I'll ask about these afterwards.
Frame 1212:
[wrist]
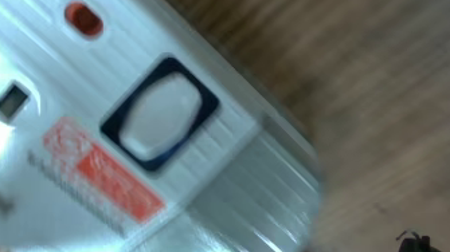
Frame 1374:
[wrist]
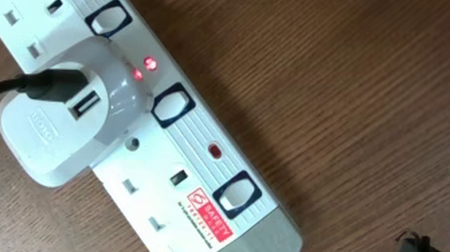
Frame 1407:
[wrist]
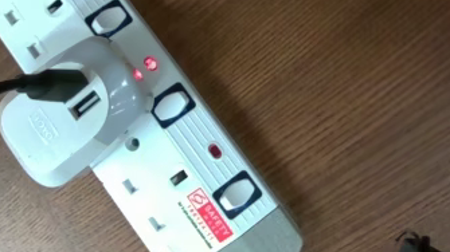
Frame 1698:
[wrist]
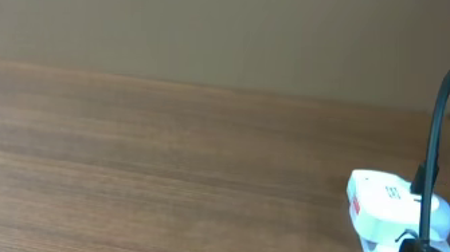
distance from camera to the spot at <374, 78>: 62.4 centimetres
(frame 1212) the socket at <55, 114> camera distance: 8.4 centimetres
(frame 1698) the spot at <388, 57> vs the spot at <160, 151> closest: the spot at <160, 151>
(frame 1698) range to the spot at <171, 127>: 51.5 centimetres
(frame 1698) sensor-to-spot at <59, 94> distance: 55.2 centimetres
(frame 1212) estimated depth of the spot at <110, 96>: 8.3 centimetres
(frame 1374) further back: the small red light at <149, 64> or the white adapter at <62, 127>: the small red light
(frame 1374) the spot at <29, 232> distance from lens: 25.3 centimetres
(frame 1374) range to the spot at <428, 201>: 22.8 centimetres
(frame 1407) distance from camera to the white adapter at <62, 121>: 18.4 centimetres
